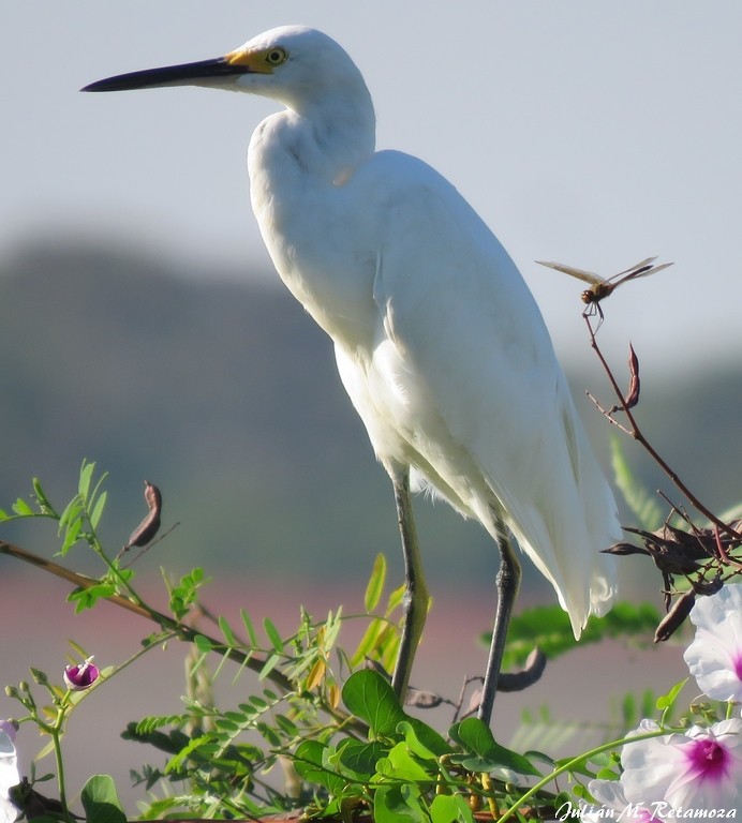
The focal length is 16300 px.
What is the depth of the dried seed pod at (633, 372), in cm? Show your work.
Edges: (633, 346), (629, 409)
Real size ≈ 3.0 cm
Size in pixels = √((633 − 629)² + (409 − 346)²) = 63 px
Depth = focal length × real size / size in pixels = 16300 × 3.0 / 63 = 776.2 cm
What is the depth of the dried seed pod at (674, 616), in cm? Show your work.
Edges: (694, 591), (656, 643)
Real size ≈ 3.1 cm
Size in pixels = √((694 − 656)² + (643 − 591)²) = 64 px
Depth = focal length × real size / size in pixels = 16300 × 3.1 / 64 = 789.5 cm
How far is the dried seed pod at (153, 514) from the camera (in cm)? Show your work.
Edges: (149, 481), (126, 551)
Real size ≈ 3.8 cm
Size in pixels = √((149 − 126)² + (551 − 481)²) = 74 px
Depth = focal length × real size / size in pixels = 16300 × 3.8 / 74 = 837.0 cm
